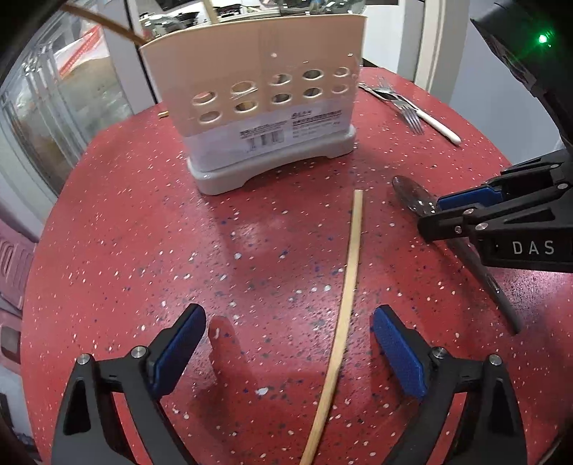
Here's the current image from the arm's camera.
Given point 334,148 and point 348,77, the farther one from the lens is point 334,148.
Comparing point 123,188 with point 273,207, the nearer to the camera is point 273,207.
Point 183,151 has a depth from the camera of 9 inches.
